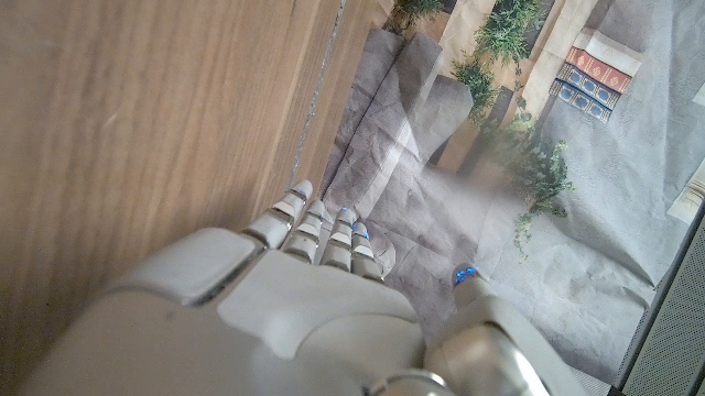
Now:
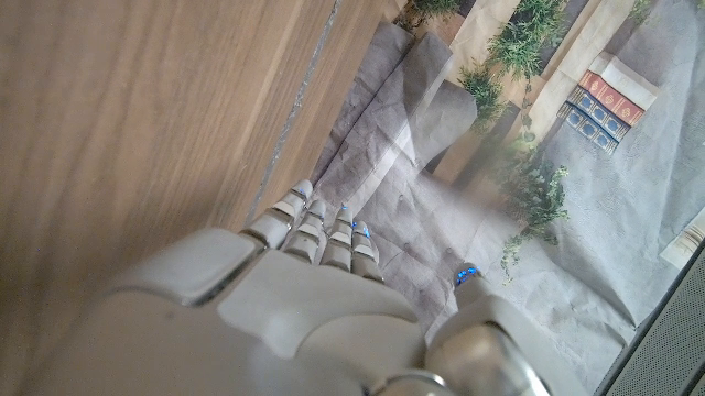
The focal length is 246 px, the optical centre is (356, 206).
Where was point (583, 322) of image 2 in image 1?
[602, 289]
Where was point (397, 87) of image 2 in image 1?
[393, 88]
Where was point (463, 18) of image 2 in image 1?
[448, 14]
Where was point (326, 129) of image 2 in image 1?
[332, 136]
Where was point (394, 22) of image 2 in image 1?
[384, 28]
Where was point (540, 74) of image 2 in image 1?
[528, 56]
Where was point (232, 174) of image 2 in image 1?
[266, 182]
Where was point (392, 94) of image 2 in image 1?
[389, 95]
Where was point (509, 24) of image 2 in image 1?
[492, 15]
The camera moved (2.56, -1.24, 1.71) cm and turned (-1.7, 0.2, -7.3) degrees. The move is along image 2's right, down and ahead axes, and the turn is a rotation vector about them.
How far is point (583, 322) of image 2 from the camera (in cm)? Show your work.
In image 1: (602, 289)
Lens distortion: small, but non-square pixels can throw off triangulation
Depth ≈ 57.3 cm
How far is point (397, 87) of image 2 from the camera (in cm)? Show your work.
In image 1: (393, 88)
Lens distortion: small, but non-square pixels can throw off triangulation
Depth ≈ 53.2 cm
